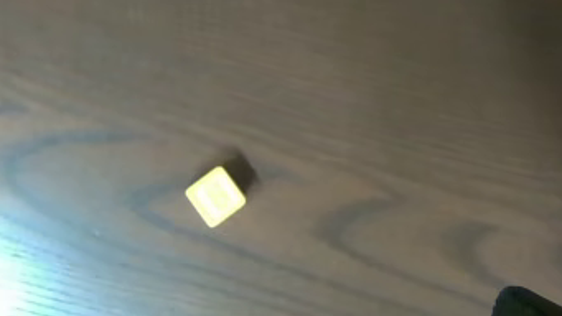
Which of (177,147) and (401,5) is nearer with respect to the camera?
(177,147)

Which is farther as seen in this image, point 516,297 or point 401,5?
point 401,5

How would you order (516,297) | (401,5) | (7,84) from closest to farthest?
(516,297) < (7,84) < (401,5)

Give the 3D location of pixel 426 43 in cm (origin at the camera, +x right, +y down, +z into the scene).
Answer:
(10.6, -8.5, 40.6)

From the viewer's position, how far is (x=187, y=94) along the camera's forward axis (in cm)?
38.0

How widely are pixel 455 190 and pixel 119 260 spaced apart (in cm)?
24.7

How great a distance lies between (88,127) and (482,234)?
0.29m

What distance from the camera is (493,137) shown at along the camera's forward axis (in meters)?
0.41

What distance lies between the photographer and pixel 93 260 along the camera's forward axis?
367mm

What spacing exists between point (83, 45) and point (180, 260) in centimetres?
17.0

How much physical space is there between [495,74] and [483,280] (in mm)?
151

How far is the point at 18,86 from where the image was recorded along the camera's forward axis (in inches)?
14.31

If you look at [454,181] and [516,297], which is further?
[454,181]

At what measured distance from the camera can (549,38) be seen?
419mm

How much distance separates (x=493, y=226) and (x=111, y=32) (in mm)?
311

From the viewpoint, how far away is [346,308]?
39.1cm

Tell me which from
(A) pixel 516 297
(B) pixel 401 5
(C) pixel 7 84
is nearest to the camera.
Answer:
(A) pixel 516 297

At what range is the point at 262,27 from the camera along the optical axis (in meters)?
0.39

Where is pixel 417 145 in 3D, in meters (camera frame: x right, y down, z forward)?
(0.098, -0.009, 0.402)

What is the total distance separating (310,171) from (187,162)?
89mm

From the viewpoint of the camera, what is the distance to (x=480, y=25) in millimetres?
412

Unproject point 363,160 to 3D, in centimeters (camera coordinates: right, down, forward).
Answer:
(5.8, 0.1, 39.7)

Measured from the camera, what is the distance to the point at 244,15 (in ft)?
1.27
